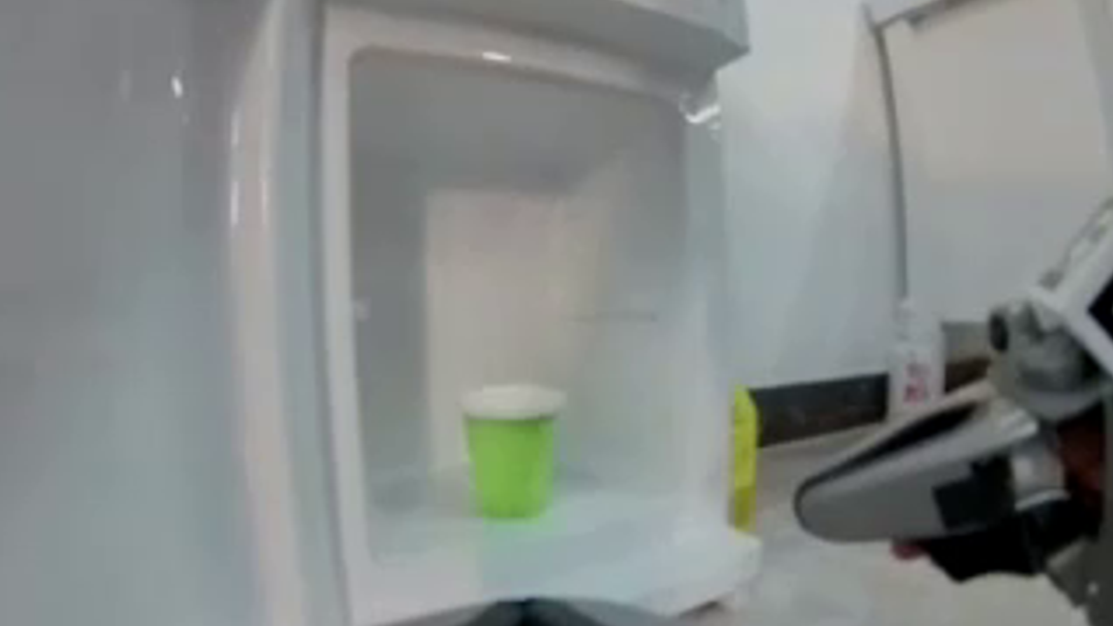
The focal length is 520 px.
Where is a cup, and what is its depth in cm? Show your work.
Position in the image: (512, 452)
Edges: (467, 454), (554, 454)
Span in the image = 554 − 467 = 87 px
Physical span ≈ 5.6 cm
Distance = focal length × physical span ÷ span in the image = 520 × 5.6 ÷ 87 = 33.5 cm
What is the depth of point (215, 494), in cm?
19.9
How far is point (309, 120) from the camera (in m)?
0.244
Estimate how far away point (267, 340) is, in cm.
21.2
